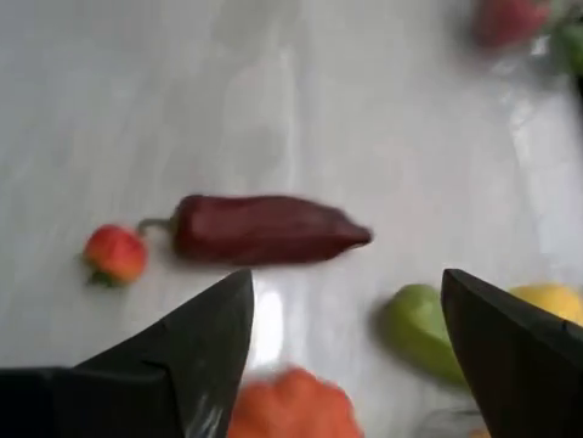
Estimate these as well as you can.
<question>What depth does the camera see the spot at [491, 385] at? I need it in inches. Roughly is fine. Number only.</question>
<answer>3</answer>
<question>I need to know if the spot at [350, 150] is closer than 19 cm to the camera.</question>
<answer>no</answer>
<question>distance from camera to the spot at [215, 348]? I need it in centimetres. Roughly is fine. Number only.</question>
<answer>8</answer>
